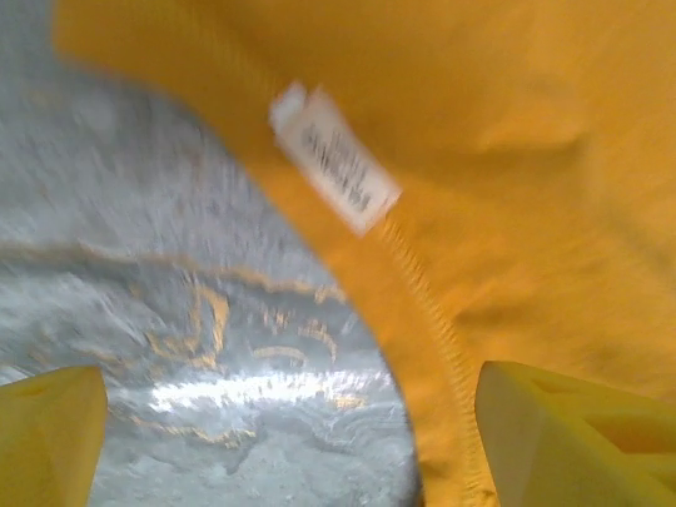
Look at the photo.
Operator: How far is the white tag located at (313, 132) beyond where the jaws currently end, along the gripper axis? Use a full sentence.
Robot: The forward distance from the fingertips along the gripper's pointing direction to the white tag located at (313, 132) is 6.3 centimetres.
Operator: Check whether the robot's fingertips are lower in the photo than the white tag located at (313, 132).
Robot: Yes.
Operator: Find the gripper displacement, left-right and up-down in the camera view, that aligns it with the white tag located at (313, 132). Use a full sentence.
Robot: In the plane normal to the approach direction, the tool must move to align with the white tag located at (313, 132) by 0.7 centimetres to the right and 3.2 centimetres up.
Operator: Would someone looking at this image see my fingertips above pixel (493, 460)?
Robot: Yes.
